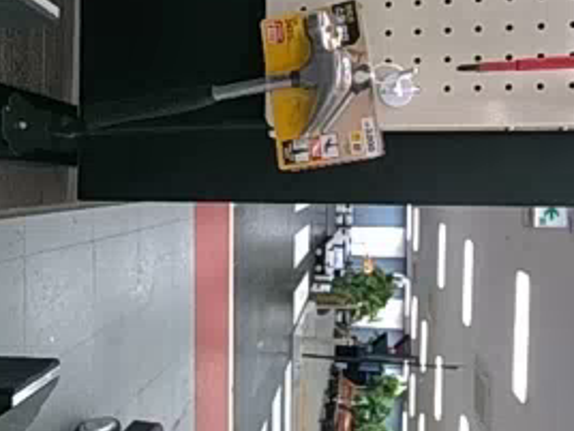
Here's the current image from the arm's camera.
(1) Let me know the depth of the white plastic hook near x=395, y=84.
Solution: about 45.7 cm
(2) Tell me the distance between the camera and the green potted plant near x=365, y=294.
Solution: about 581.5 cm
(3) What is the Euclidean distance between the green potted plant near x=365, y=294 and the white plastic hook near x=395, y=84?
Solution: about 562.4 cm
